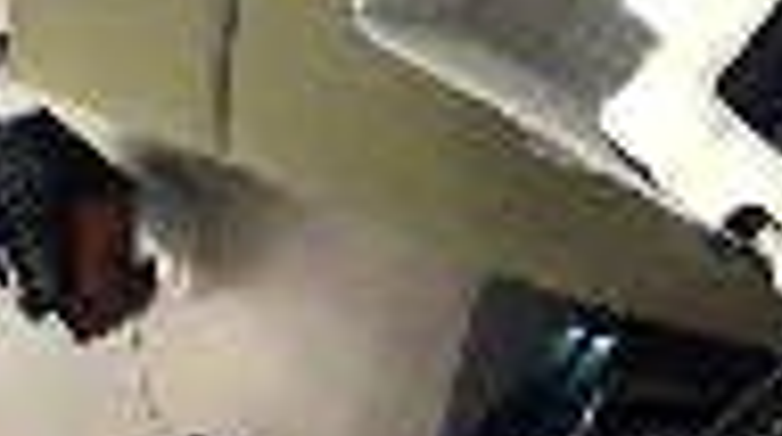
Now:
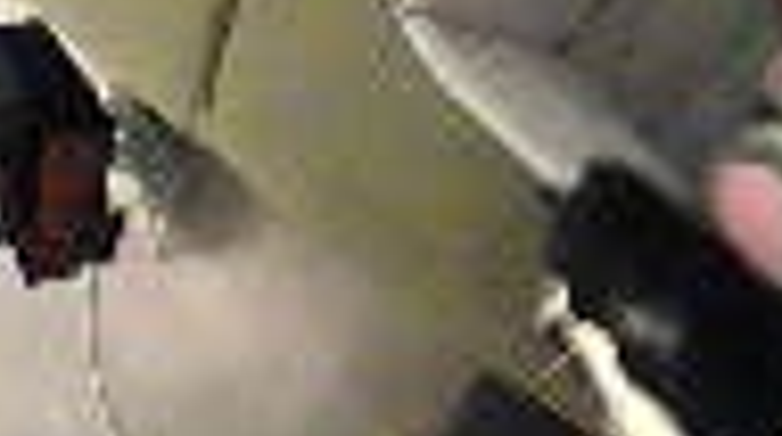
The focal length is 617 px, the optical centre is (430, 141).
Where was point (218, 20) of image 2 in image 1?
[218, 61]
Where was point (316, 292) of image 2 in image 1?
[339, 285]
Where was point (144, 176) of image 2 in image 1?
[161, 235]
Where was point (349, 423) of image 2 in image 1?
[393, 397]
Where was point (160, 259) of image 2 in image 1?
[192, 299]
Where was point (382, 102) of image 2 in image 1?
[359, 90]
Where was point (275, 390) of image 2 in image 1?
[322, 386]
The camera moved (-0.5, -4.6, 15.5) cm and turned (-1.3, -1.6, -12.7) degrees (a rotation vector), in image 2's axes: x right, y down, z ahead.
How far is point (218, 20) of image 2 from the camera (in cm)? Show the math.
In image 1: (218, 61)
Lens distortion: too large to triangulate
Estimated depth ≈ 50.7 cm
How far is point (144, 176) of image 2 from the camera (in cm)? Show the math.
In image 1: (161, 235)
Lens distortion: too large to triangulate
Estimated depth ≈ 132.5 cm
